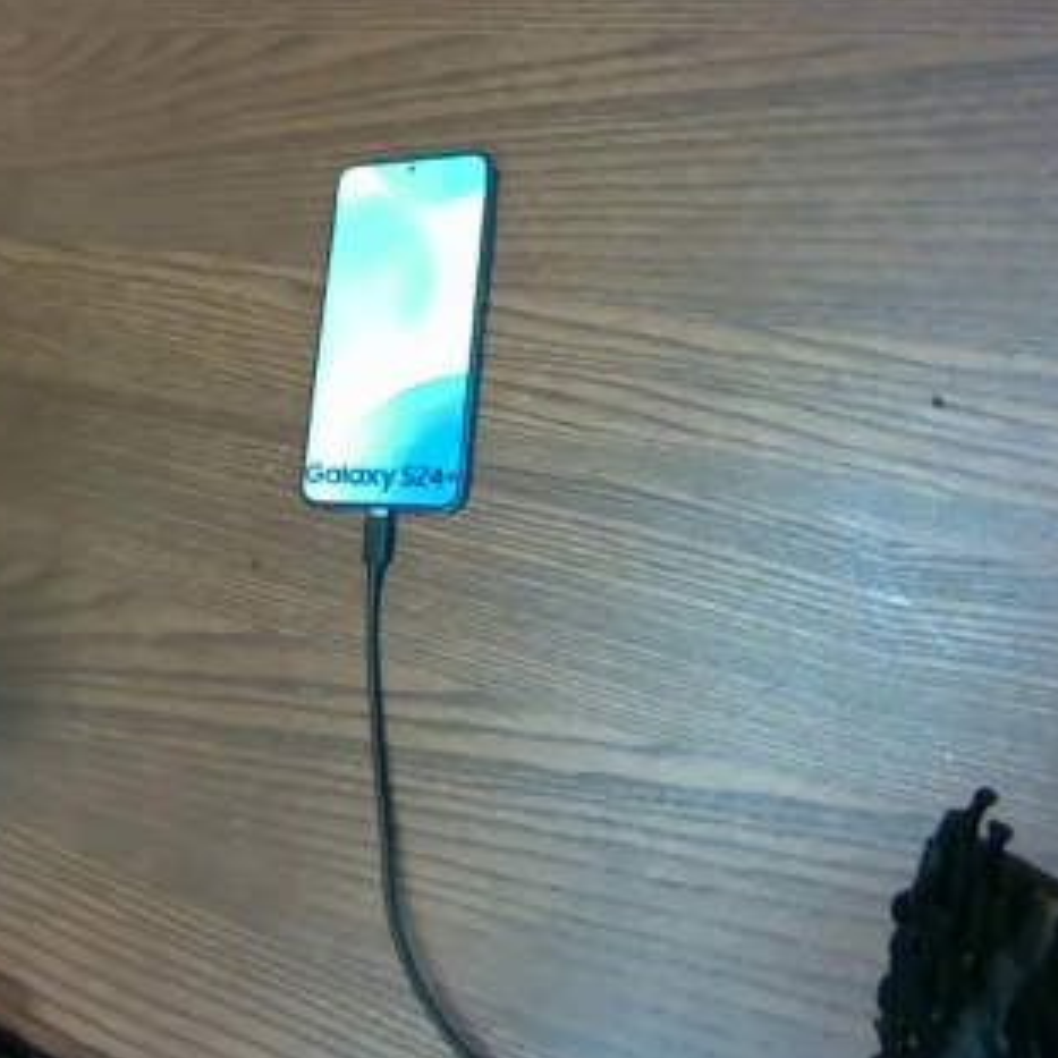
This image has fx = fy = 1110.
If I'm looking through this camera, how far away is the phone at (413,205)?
roughly 0.489 meters

